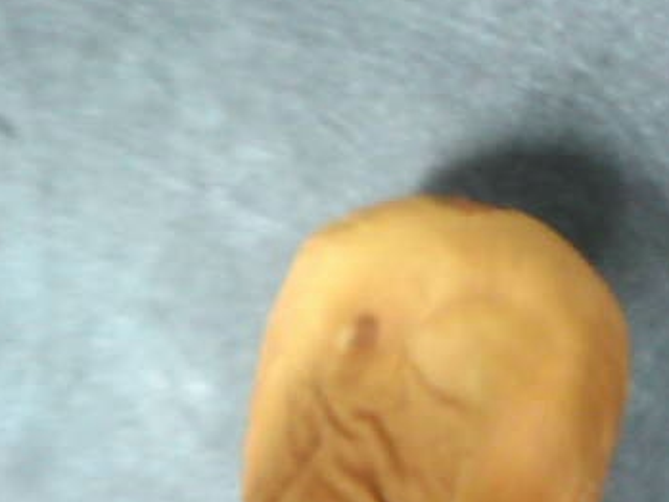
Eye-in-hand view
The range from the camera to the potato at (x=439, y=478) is 3.5 inches.
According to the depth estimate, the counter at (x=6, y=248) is 6.6 inches from the camera.
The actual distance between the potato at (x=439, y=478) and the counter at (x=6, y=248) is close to 4.3 inches.
